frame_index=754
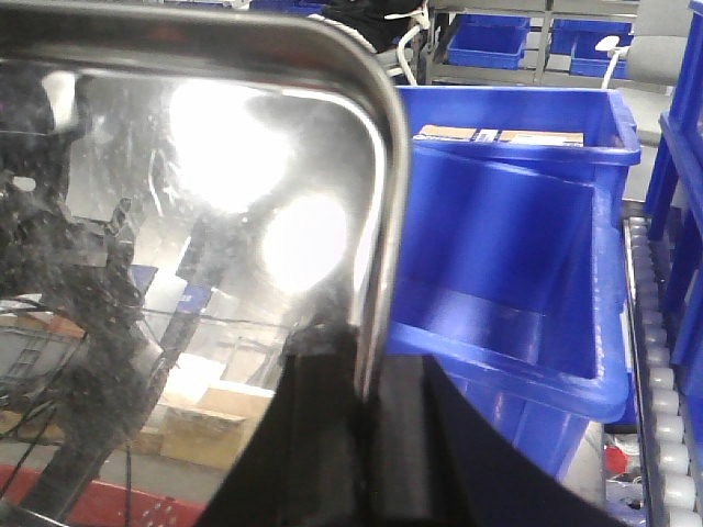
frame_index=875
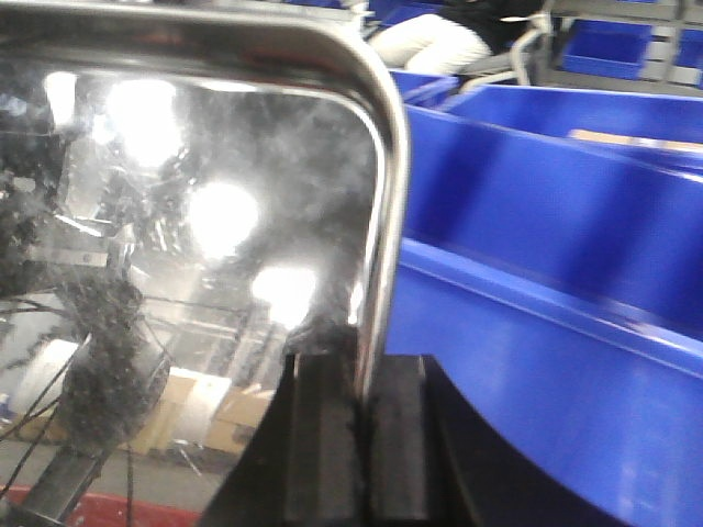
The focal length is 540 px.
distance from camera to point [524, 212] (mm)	637
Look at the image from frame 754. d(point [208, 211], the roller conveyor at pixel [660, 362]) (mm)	528
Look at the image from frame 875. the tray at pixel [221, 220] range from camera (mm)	178
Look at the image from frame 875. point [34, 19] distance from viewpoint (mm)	170
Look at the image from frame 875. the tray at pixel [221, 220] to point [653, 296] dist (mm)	540
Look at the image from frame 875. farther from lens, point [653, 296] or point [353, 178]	point [653, 296]
